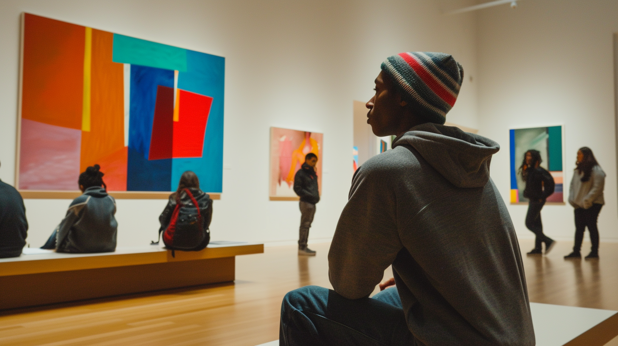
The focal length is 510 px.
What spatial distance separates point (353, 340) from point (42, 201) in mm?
6572

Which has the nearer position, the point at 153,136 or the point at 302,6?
the point at 153,136

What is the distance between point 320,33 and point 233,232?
15.8 ft

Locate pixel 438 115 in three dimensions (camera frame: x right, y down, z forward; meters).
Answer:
(0.39, -0.17, 1.54)

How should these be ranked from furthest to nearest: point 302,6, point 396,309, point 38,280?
point 302,6 > point 38,280 > point 396,309

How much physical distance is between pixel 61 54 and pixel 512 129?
12.7 meters

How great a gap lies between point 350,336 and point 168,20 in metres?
8.09

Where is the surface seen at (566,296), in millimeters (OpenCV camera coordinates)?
(2589, 1243, 5125)

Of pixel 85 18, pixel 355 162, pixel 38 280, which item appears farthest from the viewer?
pixel 355 162

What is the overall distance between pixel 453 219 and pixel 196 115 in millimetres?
7895

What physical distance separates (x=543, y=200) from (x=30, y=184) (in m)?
8.41

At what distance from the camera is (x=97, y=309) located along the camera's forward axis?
13.8 feet

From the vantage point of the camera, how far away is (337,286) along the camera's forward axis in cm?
148

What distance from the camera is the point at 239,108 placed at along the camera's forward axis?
959 centimetres

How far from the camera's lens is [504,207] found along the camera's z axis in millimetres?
1517

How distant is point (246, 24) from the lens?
383 inches

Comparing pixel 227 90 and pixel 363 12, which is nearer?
pixel 227 90

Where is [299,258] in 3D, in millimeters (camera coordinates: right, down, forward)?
(-157, 1355, 8047)

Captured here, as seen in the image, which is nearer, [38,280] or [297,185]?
[38,280]

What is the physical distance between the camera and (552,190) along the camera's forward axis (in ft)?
30.6

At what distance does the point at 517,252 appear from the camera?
149 cm

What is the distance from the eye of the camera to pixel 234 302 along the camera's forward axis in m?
4.59

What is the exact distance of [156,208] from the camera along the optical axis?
26.7 feet
